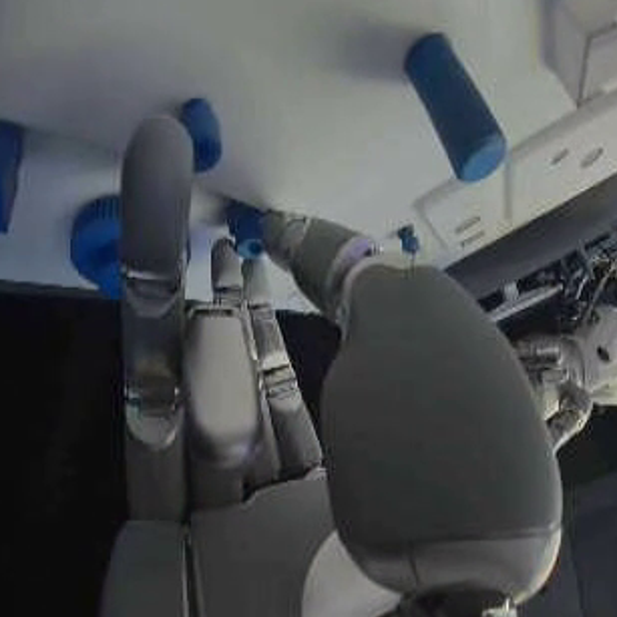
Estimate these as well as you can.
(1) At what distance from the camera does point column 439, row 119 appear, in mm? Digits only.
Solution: 61
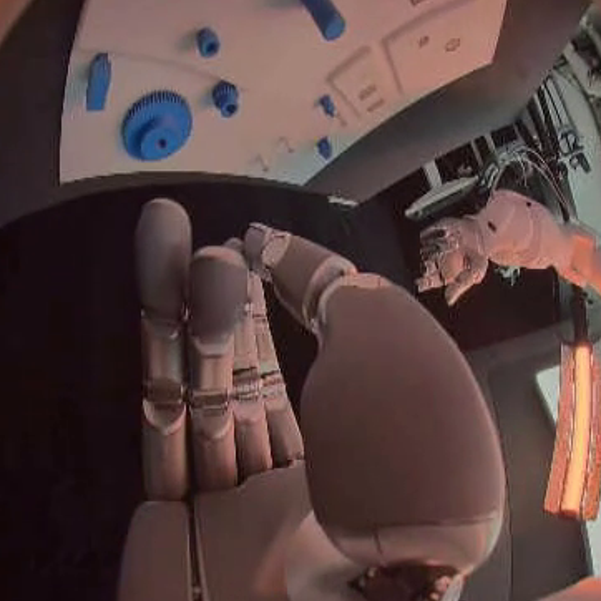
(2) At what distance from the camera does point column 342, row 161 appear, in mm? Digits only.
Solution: 411
